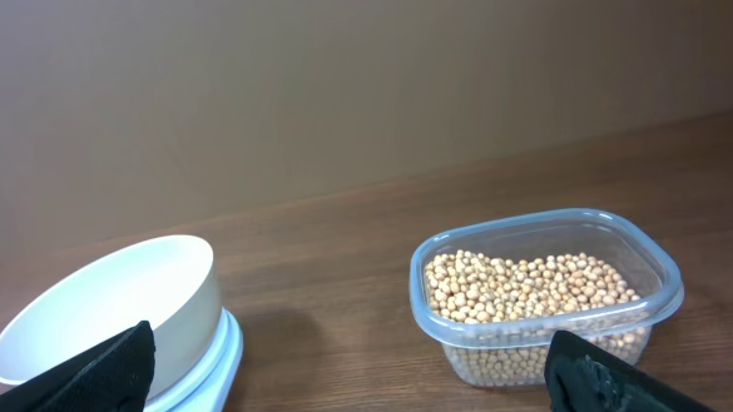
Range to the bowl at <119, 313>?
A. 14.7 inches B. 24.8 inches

A

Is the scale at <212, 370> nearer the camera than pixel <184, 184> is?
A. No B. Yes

B

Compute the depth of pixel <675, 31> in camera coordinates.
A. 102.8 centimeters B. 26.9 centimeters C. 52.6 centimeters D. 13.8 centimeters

C

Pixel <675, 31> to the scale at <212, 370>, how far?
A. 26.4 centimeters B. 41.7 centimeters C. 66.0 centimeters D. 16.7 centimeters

C

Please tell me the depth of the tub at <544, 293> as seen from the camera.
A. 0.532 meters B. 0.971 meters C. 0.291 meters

C

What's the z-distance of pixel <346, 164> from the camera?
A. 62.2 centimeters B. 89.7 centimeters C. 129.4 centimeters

A

